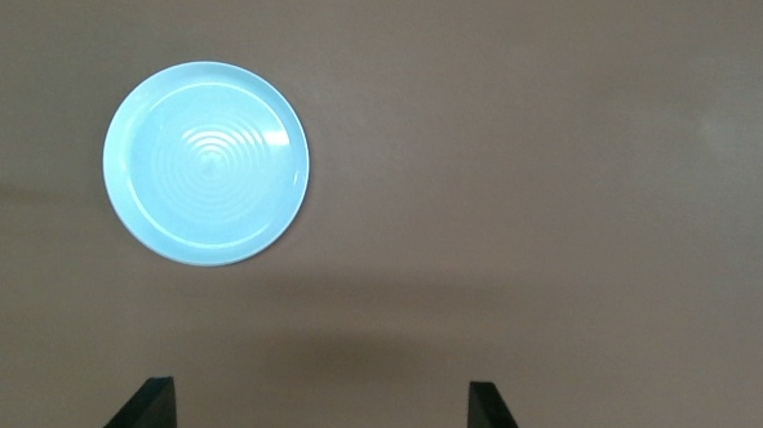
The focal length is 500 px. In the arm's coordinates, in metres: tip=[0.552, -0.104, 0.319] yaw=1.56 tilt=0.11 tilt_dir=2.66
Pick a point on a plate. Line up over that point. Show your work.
Plate: pixel (208, 159)
Going straight down, the gripper lands at: (328, 269)
Gap right in the picture ≈ -0.110 m
Gap up in the picture ≈ 0.108 m
Picture right, in the arm's axes = (cos(yaw), sin(yaw)) = (cos(1.56), sin(1.56)) = (0.011, 1.000)
Picture up, in the arm's axes = (-sin(yaw), cos(yaw)) = (-1.000, 0.011)
Move = gap right * picture right + gap up * picture up = -0.110 * (0.011, 1.000) + 0.108 * (-1.000, 0.011) = (-0.109, -0.109) m
New position = tip + move = (0.552, -0.104) + (-0.109, -0.109) = (0.443, -0.213) m
Length of the move = sqrt((-0.109)^2 + (-0.109)^2) = 0.154 m
Lined up before moving (within 0.02 m)? 0.154 >= 0.02, so no
